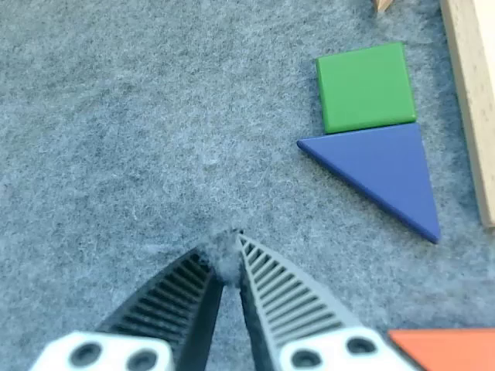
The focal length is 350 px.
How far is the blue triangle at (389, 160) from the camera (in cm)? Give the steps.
Real span ≈ 3.2 cm
Opposite edges: (366, 194), (416, 124)
Span in the image = sqrt((416 - 366)^2 + (194 - 124)^2) = 86 px
Depth = focal length * real span / span in the image = 350 * 3.2 / 86 = 13.0 cm
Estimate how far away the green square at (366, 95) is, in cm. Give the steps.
Real span ≈ 3.4 cm
Opposite edges: (359, 49), (371, 127)
Span in the image = sqrt((371 - 359)^2 + (127 - 49)^2) = 79 px
Depth = focal length * real span / span in the image = 350 * 3.4 / 79 = 15.1 cm
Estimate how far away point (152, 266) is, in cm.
15.8
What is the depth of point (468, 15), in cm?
14.3
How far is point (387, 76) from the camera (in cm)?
13.8
